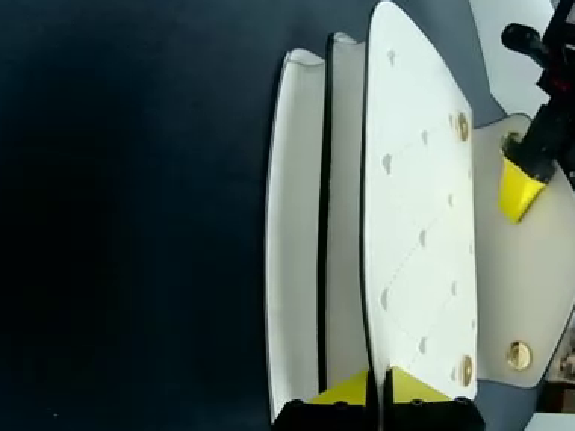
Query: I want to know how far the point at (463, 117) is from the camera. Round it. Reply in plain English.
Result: It's roughly 17 centimeters from the lens.
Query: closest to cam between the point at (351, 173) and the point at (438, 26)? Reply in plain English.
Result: the point at (351, 173)
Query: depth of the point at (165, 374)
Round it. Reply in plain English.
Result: It's 10 centimeters away.
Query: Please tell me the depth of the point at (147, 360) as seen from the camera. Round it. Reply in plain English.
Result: 10 centimeters, roughly.
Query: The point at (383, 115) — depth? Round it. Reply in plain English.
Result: Its depth is about 12 centimeters.
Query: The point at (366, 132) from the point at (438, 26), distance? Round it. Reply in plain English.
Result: Around 30 centimeters.
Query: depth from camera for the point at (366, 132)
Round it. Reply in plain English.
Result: Estimated at 11 centimeters.
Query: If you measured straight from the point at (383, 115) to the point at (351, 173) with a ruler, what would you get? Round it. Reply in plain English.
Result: Close to 3 centimeters.
